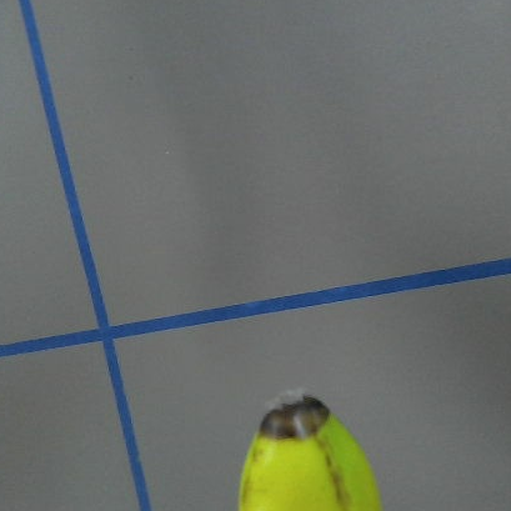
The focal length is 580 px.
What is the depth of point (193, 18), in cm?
41.2
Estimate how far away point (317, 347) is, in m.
0.408
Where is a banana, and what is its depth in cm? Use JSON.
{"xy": [310, 500], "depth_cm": 13.3}
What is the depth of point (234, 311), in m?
0.423
